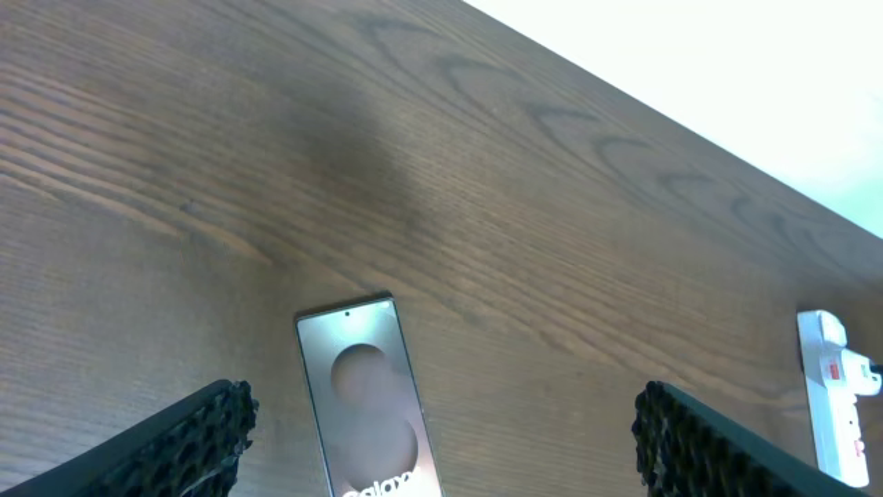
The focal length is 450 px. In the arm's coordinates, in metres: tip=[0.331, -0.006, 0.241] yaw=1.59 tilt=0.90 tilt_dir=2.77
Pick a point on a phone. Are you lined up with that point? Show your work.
Phone: at (356, 365)
Going straight down, the gripper lands at: (286, 409)
Error right in the image: about 0.045 m
Error up in the image: about 0.031 m
Image right, in the arm's axes = (cos(yaw), sin(yaw)) = (cos(1.59), sin(1.59)) = (-0.019, 1.000)
Image up, in the arm's axes = (-sin(yaw), cos(yaw)) = (-1.000, -0.019)
Move = error right * image right + error up * image up = 0.045 * (-0.019, 1.000) + 0.031 * (-1.000, -0.019) = (-0.032, 0.044) m
Target = tip + move = (0.331, -0.006) + (-0.032, 0.044) = (0.299, 0.038) m
Length of the move = sqrt((-0.032)^2 + 0.044^2) = 0.054 m
Lined up (within 0.02 m)? 0.054 >= 0.02, so no
